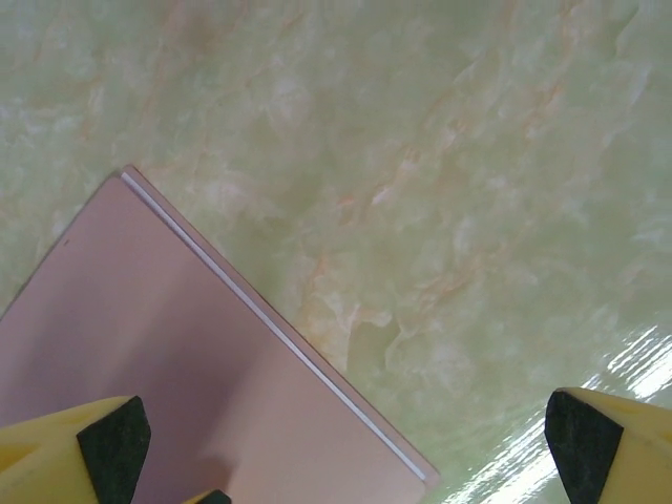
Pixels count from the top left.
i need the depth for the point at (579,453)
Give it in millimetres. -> ~82 millimetres
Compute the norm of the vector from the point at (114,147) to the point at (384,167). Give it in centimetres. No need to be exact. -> ~20 centimetres
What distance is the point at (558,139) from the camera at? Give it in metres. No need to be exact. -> ~0.23 metres
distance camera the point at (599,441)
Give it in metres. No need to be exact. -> ~0.08 metres
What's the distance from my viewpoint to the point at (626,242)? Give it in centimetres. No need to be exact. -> ~22 centimetres
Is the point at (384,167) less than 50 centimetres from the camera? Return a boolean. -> true
